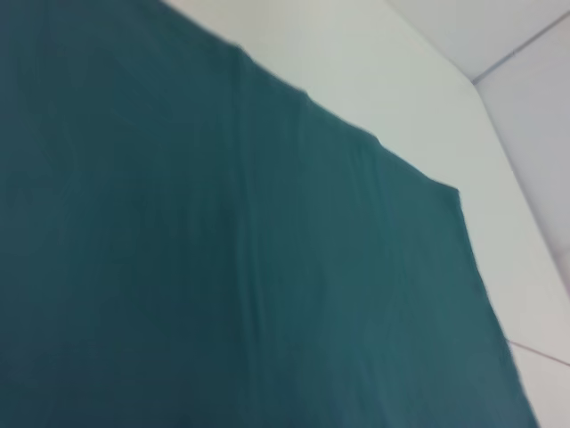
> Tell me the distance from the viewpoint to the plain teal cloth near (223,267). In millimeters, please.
~335 millimeters
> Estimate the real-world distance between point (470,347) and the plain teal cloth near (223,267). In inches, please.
~11.4 inches
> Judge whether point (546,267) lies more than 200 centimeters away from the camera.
no
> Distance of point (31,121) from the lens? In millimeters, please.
~289 millimeters
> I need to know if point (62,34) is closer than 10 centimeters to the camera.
no
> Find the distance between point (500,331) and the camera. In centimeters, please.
~56.7 centimeters
